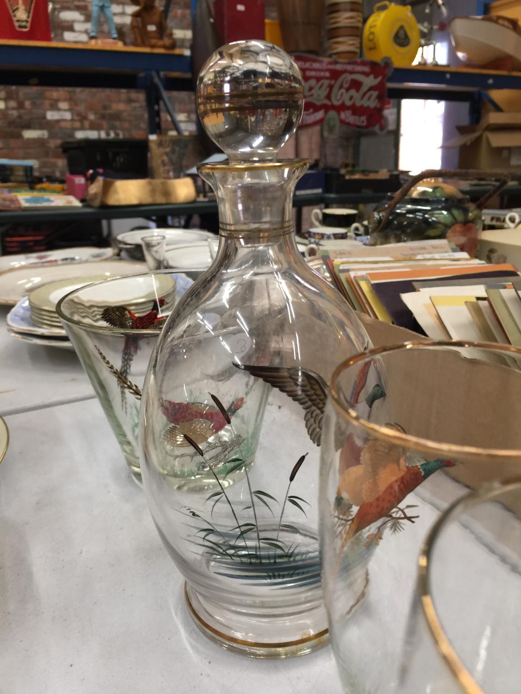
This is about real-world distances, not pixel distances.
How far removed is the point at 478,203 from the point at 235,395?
66 centimetres

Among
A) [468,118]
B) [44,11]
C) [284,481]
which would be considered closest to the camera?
[284,481]

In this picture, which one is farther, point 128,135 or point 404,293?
point 128,135

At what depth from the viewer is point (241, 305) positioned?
232mm

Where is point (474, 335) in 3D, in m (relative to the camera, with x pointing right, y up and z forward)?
(0.14, 0.01, 0.39)

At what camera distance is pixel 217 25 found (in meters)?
1.76

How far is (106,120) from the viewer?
10.5 feet

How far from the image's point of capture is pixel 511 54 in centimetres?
218

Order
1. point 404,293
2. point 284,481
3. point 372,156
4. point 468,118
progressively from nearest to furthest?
point 284,481 < point 404,293 < point 468,118 < point 372,156

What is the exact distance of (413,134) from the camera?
3.57 meters

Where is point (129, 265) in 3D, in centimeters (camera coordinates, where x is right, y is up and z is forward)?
(-18, 11, 80)

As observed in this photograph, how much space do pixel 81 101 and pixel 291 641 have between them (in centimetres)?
337

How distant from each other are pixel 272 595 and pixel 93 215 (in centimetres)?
154

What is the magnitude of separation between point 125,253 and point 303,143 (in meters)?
1.69

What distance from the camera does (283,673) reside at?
230 mm

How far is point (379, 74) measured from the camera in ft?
6.45

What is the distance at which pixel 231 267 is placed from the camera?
0.77 ft

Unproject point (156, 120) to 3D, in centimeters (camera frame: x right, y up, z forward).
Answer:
(-36, 79, 200)

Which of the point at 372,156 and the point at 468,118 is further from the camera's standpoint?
the point at 372,156

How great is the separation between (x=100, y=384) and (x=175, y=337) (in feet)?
0.37

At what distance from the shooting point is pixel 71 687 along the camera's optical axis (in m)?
0.23

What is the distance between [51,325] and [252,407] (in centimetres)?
37

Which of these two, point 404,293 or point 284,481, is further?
point 404,293
